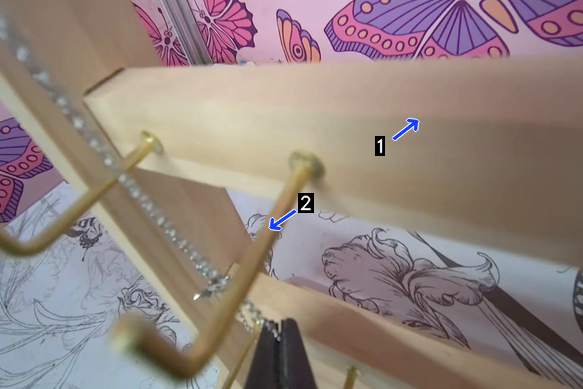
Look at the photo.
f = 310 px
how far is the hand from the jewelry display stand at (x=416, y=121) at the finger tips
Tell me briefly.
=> Estimated at 8.1 cm.
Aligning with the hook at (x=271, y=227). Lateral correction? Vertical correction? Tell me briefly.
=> Jog 0.1 cm left and 6.1 cm up.
